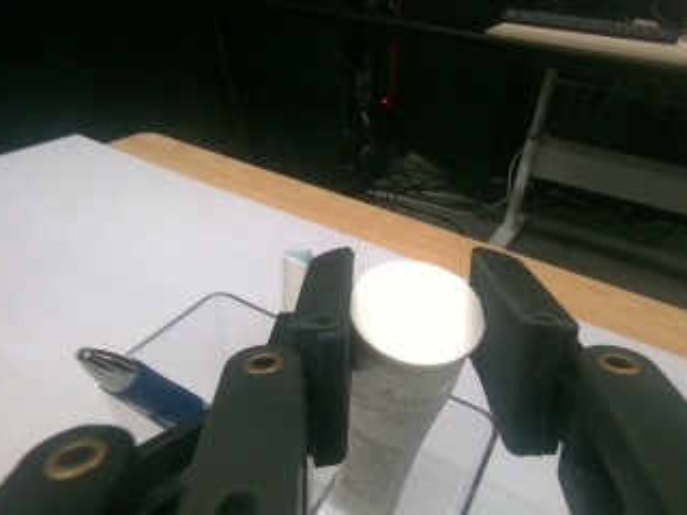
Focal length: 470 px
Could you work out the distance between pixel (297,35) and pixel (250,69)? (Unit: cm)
17.8
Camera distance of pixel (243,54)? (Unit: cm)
140.7
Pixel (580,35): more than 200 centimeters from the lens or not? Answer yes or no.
No.
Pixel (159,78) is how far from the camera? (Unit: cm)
129.1
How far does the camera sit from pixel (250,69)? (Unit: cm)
143.9
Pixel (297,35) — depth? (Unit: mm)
1422
